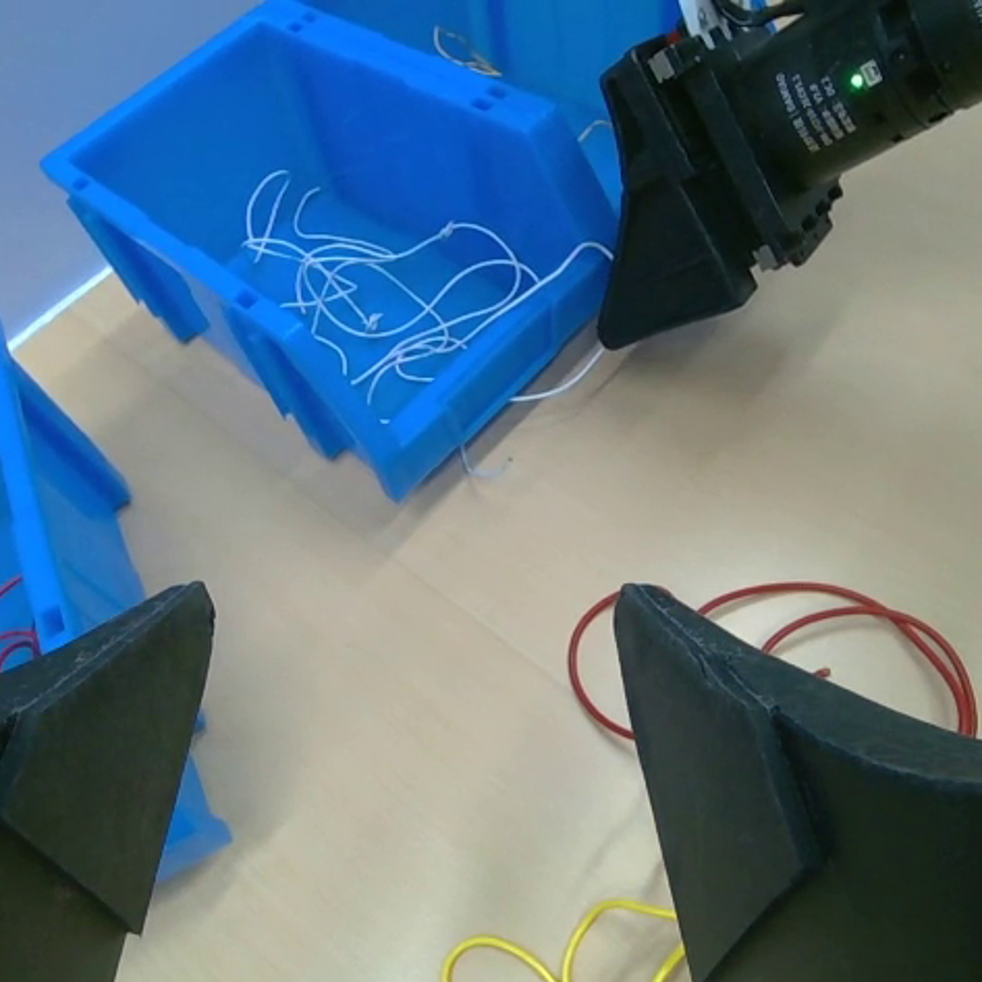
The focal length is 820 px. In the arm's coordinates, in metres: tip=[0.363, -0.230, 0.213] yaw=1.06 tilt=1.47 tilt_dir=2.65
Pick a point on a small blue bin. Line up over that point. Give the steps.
Small blue bin: pixel (412, 144)
Where the gripper would land: (533, 828)
Offset right in the image ≈ -0.031 m
Offset up in the image ≈ 0.314 m
Image right, in the arm's axes = (cos(yaw), sin(yaw)) = (cos(1.06), sin(1.06)) = (0.489, 0.872)
Image up, in the arm's axes = (-sin(yaw), cos(yaw)) = (-0.872, 0.489)
Move = offset right × image right + offset up × image up = -0.031 × (0.489, 0.872) + 0.314 × (-0.872, 0.489) = (-0.289, 0.127) m
Target = tip + move = (0.363, -0.230) + (-0.289, 0.127) = (0.074, -0.103) m
Distance to move = √((-0.289)² + 0.127²) = 0.316 m
Lined up to begin with (within 0.02 m)? 0.316 ≥ 0.02, so no
